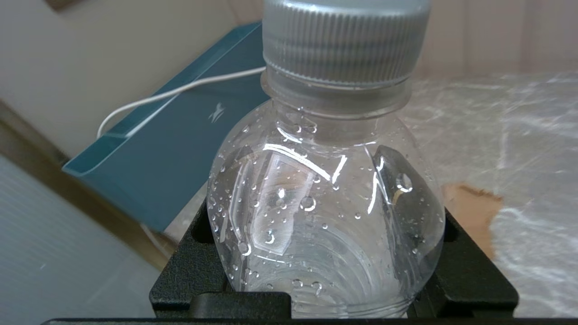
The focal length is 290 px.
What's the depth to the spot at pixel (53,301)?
63.2 cm or so.
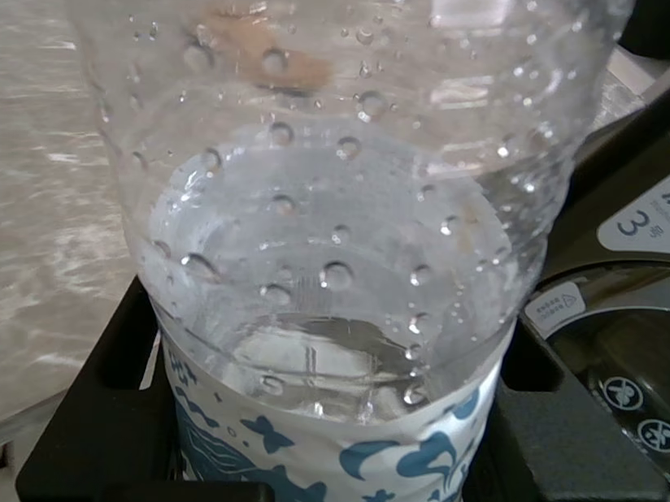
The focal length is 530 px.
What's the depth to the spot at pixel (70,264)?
26.7 cm or so.
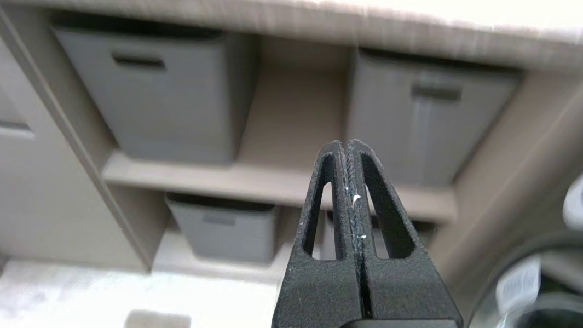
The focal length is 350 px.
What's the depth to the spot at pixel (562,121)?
41.5 cm or so.
